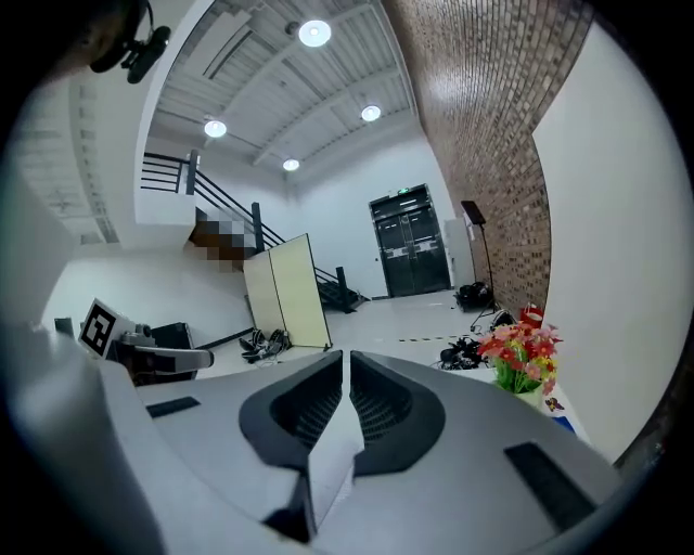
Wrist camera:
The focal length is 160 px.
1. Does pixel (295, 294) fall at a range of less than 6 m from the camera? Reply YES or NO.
YES
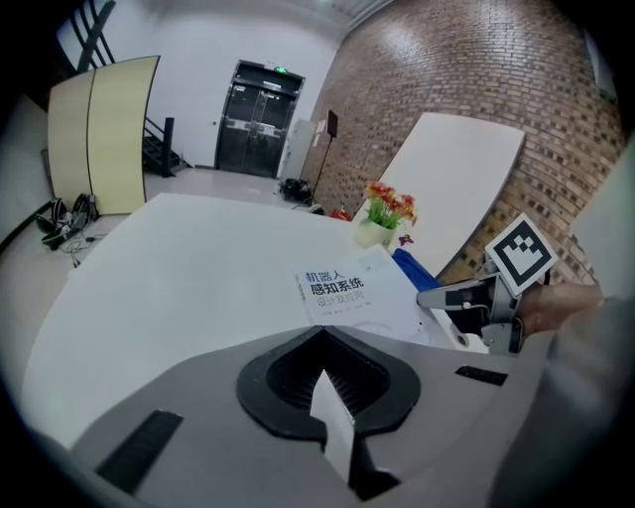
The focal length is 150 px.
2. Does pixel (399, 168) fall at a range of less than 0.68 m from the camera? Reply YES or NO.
NO
